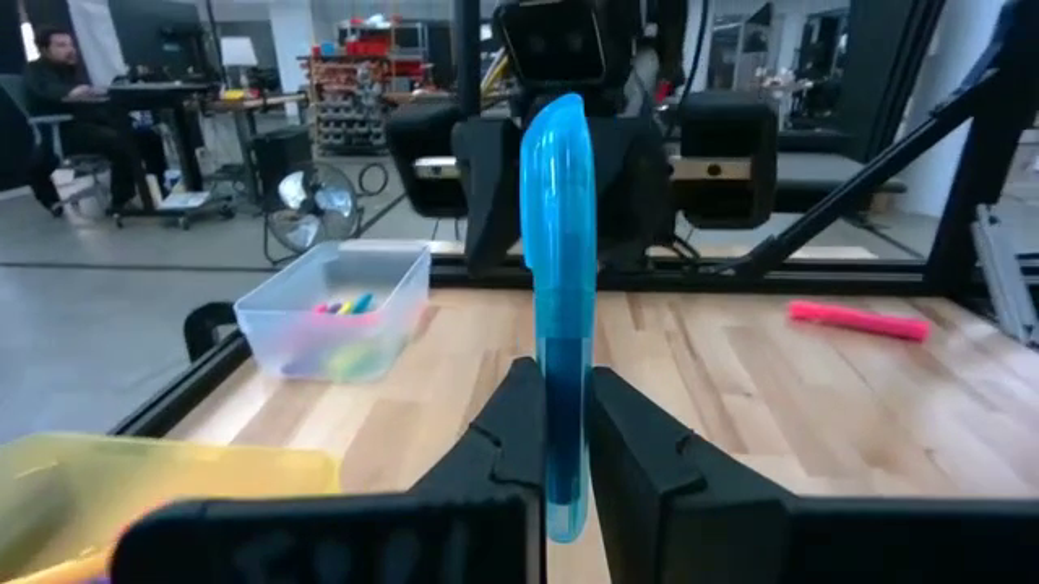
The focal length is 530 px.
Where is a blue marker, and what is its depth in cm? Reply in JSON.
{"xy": [557, 163], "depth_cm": 9.5}
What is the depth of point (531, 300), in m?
0.585
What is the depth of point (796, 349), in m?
0.482
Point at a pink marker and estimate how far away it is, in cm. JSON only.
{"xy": [900, 326], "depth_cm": 49.5}
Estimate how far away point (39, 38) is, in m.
3.343
